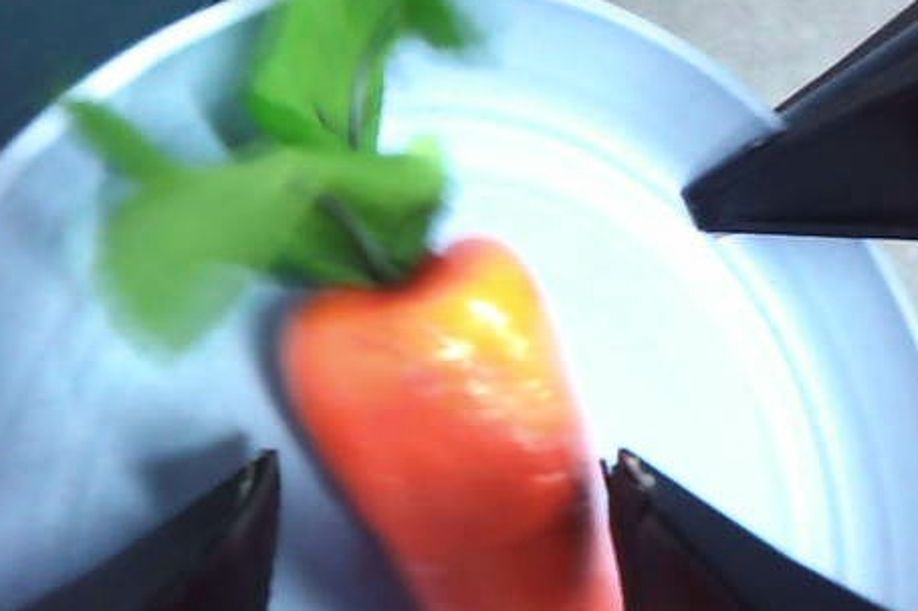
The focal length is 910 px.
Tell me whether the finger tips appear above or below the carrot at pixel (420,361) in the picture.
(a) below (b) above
a
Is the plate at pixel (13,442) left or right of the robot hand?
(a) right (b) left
b
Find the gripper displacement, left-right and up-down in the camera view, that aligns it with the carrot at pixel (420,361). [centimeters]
Left: 0.5 cm / up: 1.3 cm
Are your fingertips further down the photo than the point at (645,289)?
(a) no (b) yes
b
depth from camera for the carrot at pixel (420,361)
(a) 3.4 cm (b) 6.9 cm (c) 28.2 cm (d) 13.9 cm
d
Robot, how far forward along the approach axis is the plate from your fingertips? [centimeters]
2.3 cm
